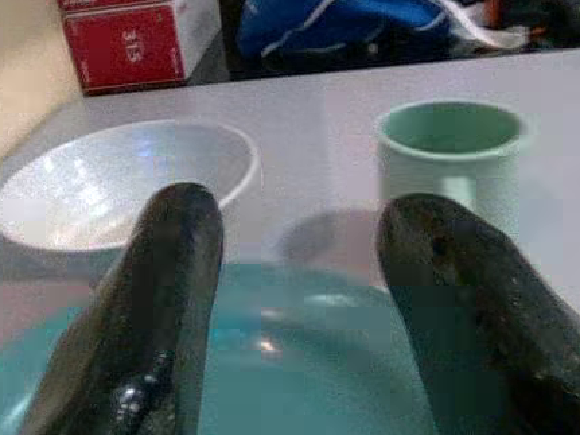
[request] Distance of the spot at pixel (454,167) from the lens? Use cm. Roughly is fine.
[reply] Around 28 cm.
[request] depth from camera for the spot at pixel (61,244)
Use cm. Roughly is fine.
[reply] Roughly 33 cm.
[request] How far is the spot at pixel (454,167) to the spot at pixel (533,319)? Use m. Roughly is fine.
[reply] 0.22 m or so.
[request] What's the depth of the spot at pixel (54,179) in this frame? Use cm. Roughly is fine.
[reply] Roughly 35 cm.
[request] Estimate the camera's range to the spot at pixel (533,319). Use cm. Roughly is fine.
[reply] 7 cm, roughly.
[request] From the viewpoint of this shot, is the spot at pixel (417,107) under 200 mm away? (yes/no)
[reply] no
